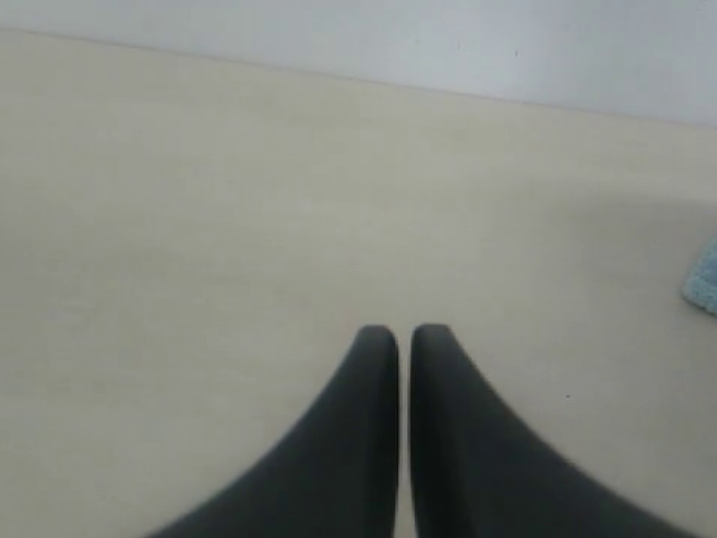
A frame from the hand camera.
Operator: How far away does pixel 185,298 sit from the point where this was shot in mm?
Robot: It's roughly 408 mm from the lens.
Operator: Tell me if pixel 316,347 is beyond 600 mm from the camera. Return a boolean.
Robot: false
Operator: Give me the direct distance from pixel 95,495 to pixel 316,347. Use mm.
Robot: The distance is about 123 mm.
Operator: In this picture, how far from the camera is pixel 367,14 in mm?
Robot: 630 mm from the camera.
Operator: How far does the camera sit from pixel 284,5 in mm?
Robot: 630 mm, roughly.
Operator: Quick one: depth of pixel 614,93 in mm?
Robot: Roughly 665 mm from the viewpoint.
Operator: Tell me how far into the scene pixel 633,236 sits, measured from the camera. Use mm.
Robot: It's about 507 mm away.
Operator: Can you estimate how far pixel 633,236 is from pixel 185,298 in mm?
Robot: About 304 mm.
